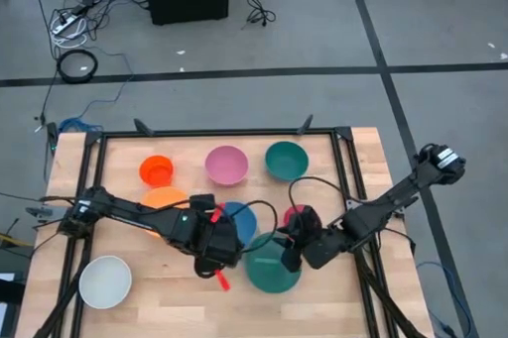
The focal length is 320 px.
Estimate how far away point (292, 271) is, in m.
0.809
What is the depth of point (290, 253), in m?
0.795
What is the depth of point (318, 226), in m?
0.799
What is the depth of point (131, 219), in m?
0.612
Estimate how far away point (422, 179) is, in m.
0.678
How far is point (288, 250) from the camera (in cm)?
80.1
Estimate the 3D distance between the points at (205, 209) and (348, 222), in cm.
32.8
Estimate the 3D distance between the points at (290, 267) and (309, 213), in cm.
15.6
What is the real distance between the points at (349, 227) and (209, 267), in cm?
33.5
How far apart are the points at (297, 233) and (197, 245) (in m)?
0.273
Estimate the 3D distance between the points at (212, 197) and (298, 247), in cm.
26.5
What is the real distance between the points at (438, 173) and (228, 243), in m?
0.472
